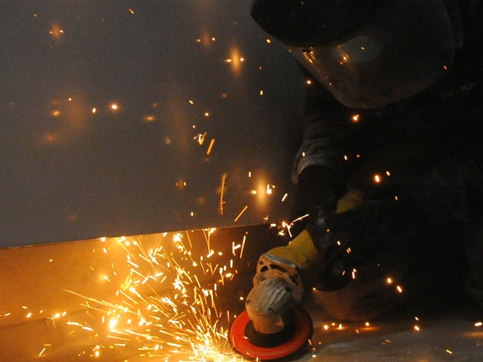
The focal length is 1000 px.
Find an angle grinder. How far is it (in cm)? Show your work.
Position in the image: (282, 296)
Endpoints: (250, 358), (352, 190)
Span in the image = sqrt((352 - 250)**2 + (358 - 190)**2) = 197 px
Actual span ~ 29.2 cm
Distance from the camera = focal length * actual span / span in the image = 1000 * 29.2 / 197 = 148.2 cm
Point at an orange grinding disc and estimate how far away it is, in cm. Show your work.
Position in the image: (270, 341)
Endpoints: (231, 342), (311, 333)
Span in the image = sqrt((311 - 231)**2 + (342 - 333)**2) = 81 px
Actual span ~ 11.9 cm
Distance from the camera = focal length * actual span / span in the image = 1000 * 11.9 / 81 = 146.9 cm
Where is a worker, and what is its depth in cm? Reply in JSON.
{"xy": [423, 112], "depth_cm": 168.9}
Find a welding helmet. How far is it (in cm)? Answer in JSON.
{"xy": [357, 8], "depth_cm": 140.5}
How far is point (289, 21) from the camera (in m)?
1.42
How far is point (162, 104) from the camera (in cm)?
150.2
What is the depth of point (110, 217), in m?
1.41
